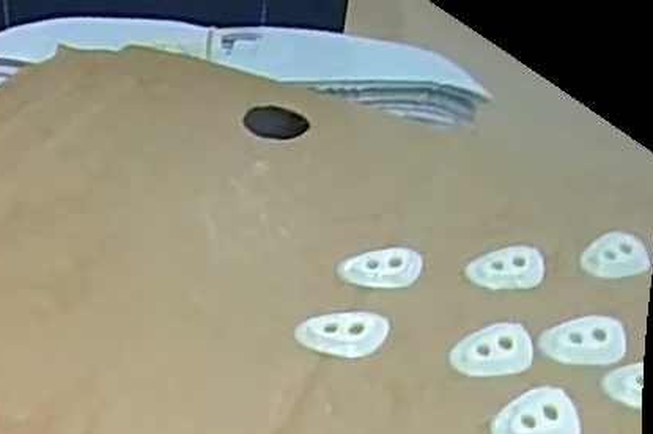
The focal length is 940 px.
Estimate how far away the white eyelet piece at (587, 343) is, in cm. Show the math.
Opposite edges: (538, 340), (626, 340)
Actual size ≈ 2.4 cm
Size in the image = 626 - 538 = 88 px
Distance from the camera = focal length · actual size / size in the image = 940 · 2.4 / 88 = 25.6 cm
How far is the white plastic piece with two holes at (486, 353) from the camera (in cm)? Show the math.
Opposite edges: (448, 356), (532, 346)
Actual size ≈ 2.3 cm
Size in the image = √((532 - 448)² + (356 - 346)²) = 85 px
Distance from the camera = focal length · actual size / size in the image = 940 · 2.3 / 85 = 25.4 cm
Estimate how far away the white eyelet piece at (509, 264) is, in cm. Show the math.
Opposite edges: (464, 269), (544, 266)
Actual size ≈ 2.4 cm
Size in the image = √((544 - 464)² + (269 - 266)²) = 80 px
Distance from the camera = focal length · actual size / size in the image = 940 · 2.4 / 80 = 28.2 cm
